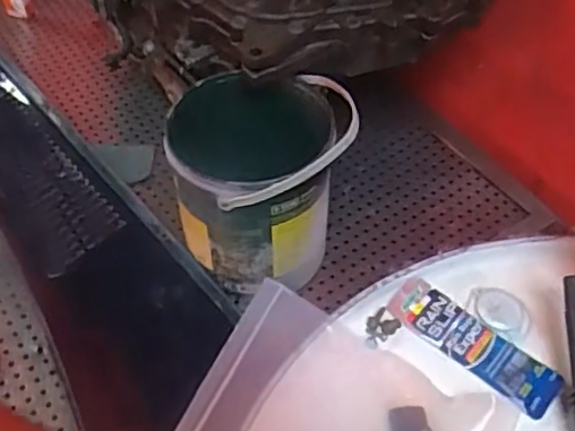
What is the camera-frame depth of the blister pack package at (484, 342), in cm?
51.4
